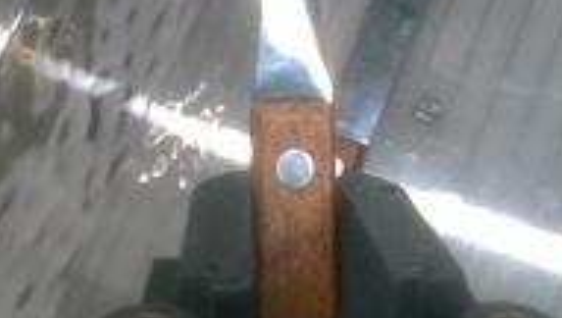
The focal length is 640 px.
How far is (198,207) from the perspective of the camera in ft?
0.281

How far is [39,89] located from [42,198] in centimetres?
2.9

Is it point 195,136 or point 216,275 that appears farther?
point 195,136

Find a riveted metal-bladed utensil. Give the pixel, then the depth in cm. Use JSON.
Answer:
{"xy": [292, 192], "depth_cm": 8.7}

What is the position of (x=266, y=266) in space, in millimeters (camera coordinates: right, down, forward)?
(-2, 14, 86)

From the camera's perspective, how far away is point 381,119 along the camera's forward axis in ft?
0.599

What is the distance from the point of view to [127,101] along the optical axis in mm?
169

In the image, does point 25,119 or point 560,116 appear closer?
point 25,119

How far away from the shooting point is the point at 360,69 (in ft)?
0.611

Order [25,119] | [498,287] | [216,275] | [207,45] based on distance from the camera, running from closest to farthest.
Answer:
[216,275] → [25,119] → [498,287] → [207,45]

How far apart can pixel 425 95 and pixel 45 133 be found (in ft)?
0.340

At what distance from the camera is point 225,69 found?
190 millimetres

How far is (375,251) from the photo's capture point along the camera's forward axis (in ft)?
0.247

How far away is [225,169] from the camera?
0.183 metres

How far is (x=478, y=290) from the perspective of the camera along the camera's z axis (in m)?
0.170

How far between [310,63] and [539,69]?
0.384ft

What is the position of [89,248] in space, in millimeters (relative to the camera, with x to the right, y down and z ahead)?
(-54, 25, 177)

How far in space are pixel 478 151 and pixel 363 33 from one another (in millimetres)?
47
